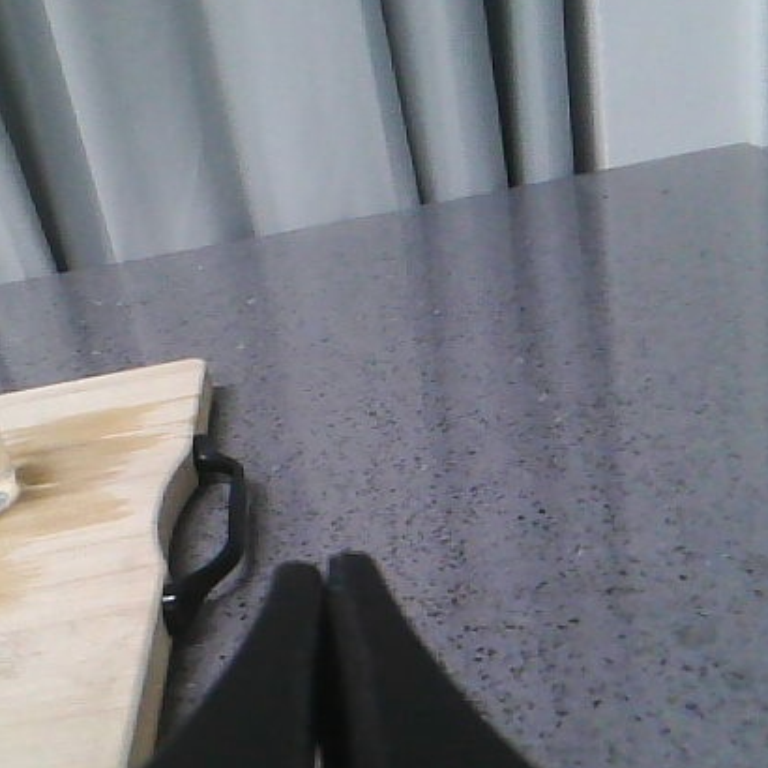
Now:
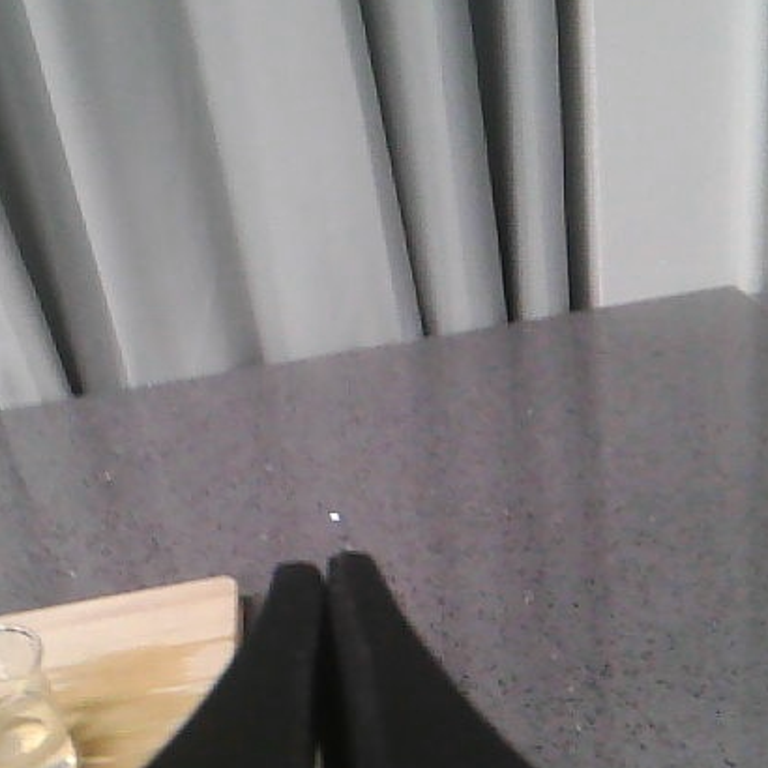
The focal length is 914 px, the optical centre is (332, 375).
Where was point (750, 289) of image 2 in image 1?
[763, 144]
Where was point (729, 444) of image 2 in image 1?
[738, 244]
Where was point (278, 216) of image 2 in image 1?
[266, 76]
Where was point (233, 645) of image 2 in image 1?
[196, 401]
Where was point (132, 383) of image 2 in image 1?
[117, 258]
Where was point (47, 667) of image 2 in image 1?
[0, 432]
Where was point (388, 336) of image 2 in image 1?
[384, 206]
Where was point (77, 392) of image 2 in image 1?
[62, 269]
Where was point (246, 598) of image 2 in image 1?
[219, 385]
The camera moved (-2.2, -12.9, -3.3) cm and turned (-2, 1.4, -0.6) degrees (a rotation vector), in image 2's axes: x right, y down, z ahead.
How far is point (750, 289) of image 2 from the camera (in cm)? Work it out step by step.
Match in image 1: (763, 144)
Lens distortion: small
Without the rotation = (763, 144) rotated by (2, -1.4, 0.6) degrees = (742, 117)
Disparity in y = 117 - 289 = -172 px
Pixels from centre = 117 - 375 = -258 px
Depth = (focal length * move down - pixels from centre * move ahead) / disparity = (914 * (-12.9) - (-258) * (-3.3)) / (-172) = (-11790.6 - 851.4) / (-172) = -12642 / (-172) = 73.5 cm
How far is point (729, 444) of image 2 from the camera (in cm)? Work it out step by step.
Match in image 1: (738, 244)
Lens distortion: small
Without the rotation = (738, 244) rotated by (2, -1.4, 0.6) degrees = (715, 217)
Disparity in y = 217 - 444 = -227 px
Pixels from centre = 217 - 375 = -158 px
Depth = (focal length * move down - pixels from centre * move ahead) / disparity = (914 * (-12.9) - (-158) * (-3.3)) / (-227) = (-11790.6 - 521.4) / (-227) = -12312 / (-227) = 54.2 cm
